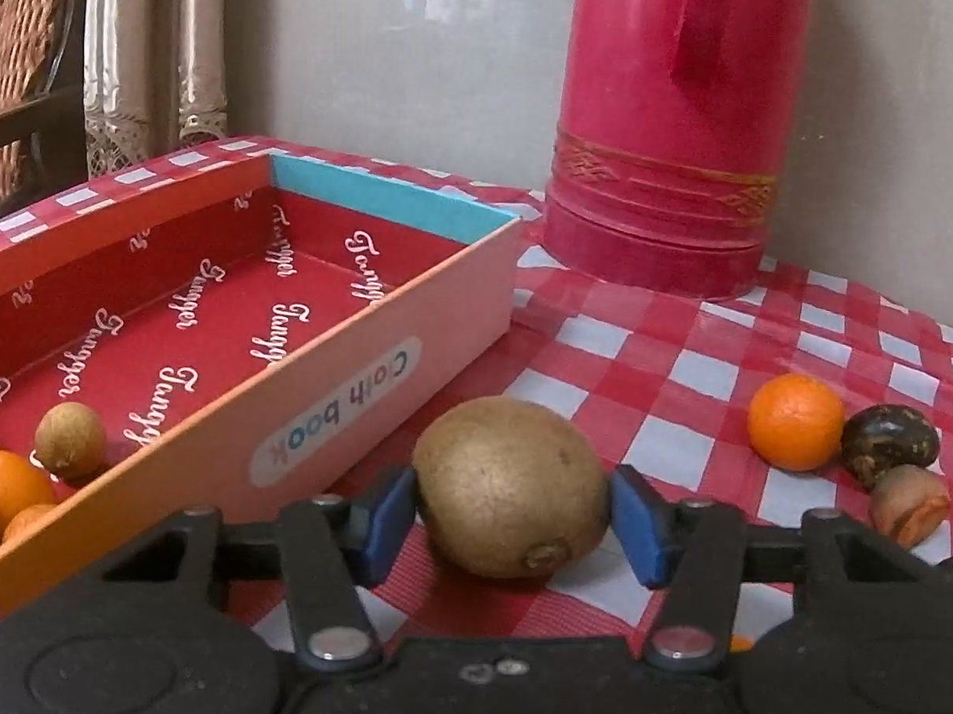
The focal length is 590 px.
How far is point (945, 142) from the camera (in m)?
0.331
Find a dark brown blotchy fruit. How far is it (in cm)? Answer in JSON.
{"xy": [883, 438], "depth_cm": 19.0}
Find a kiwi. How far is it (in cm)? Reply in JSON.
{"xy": [513, 484], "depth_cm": 14.5}
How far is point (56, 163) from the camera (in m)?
0.607
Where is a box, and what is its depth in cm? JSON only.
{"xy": [256, 314], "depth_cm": 26.9}
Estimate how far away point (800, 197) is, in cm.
40.8
